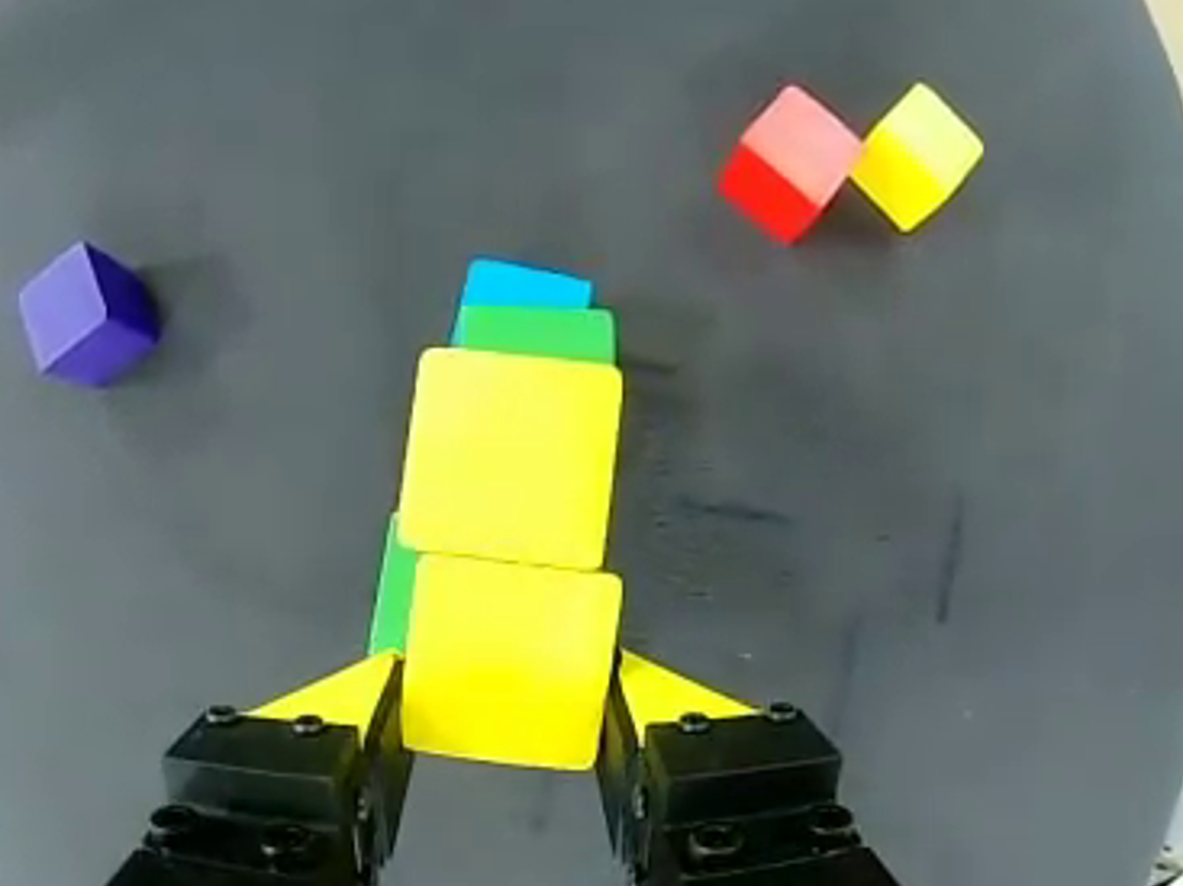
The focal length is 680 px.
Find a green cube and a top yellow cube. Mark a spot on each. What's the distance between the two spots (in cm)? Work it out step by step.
Green cube: at (510, 330), depth ≈ 12.5 cm
Top yellow cube: at (517, 433), depth ≈ 9.2 cm
Gap in the image plane ≈ 1.8 cm
Depth gap = 12.5 − 9.2 = 3.3 cm
Total distance = √(gap in the image plane² + depth gap²) = √(1.8² + 3.3²) = 3.8 cm
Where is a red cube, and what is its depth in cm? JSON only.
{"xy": [788, 162], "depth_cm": 17.0}
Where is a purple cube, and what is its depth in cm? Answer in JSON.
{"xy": [88, 307], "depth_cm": 16.4}
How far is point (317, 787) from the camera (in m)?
0.066
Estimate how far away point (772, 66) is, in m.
0.205
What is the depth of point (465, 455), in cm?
9.2
